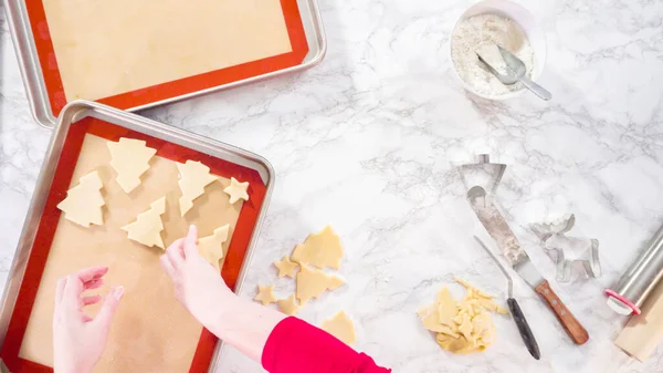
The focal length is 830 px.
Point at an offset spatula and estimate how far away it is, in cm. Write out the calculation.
Pixel: (523, 261)
Endpoints: (470, 189), (583, 343)
Size in pixels = sqrt((583 - 470)^2 + (343 - 189)^2) = 191 px
True size: about 30.2 cm
Depth = focal length * true size / size in pixels = 830 * 30.2 / 191 = 131.2 cm
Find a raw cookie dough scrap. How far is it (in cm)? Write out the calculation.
Pixel: (462, 320)
Endpoints: (419, 318), (507, 312)
Size in pixels = sqrt((507 - 419)^2 + (318 - 312)^2) = 88 px
True size: about 13.9 cm
Depth = focal length * true size / size in pixels = 830 * 13.9 / 88 = 131.1 cm
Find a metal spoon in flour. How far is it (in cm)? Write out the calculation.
Pixel: (516, 73)
Endpoints: (476, 53), (551, 97)
Size in pixels = sqrt((551 - 476)^2 + (97 - 53)^2) = 87 px
True size: about 13.5 cm
Depth = focal length * true size / size in pixels = 830 * 13.5 / 87 = 128.8 cm
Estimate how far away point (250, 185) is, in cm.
123.8
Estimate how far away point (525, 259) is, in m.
1.311
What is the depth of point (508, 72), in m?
1.293
